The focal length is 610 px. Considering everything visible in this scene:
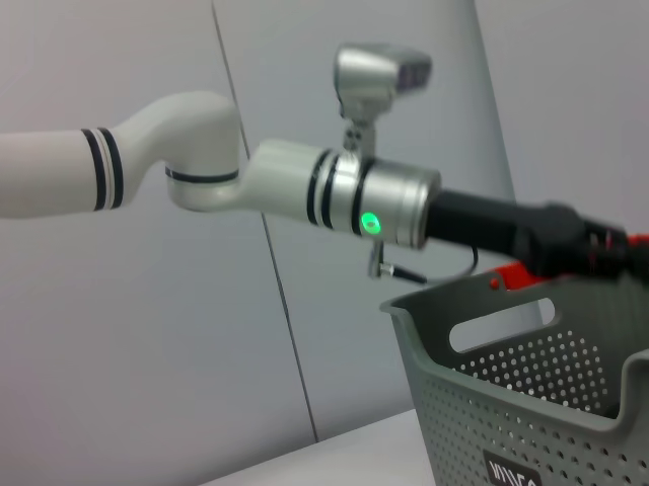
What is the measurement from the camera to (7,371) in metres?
0.72

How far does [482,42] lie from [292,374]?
1.749 feet

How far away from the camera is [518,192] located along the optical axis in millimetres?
856

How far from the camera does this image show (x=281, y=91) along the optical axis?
807mm

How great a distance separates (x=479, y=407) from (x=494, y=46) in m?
0.59

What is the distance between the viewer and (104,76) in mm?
746

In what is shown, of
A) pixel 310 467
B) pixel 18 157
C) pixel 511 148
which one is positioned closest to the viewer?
pixel 18 157

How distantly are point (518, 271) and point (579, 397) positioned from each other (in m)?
0.13

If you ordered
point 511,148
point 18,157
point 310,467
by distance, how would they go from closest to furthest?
point 18,157, point 310,467, point 511,148

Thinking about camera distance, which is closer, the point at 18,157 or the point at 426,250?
the point at 18,157

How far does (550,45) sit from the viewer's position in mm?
732

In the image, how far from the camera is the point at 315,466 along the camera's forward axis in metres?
0.72

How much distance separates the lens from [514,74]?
80.5 cm

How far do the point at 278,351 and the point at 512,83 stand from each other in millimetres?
469

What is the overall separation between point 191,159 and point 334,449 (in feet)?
1.42

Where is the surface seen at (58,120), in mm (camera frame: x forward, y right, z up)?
(733, -324, 147)

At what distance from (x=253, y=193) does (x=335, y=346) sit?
39.1cm

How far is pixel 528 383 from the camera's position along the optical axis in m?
0.57

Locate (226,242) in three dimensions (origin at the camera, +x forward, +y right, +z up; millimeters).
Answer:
(792, -136, 3)

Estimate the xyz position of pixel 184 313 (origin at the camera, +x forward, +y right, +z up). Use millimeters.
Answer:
(777, -187, -87)

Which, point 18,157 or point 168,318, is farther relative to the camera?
point 168,318

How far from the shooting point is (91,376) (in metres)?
0.75

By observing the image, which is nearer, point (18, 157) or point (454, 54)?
point (18, 157)
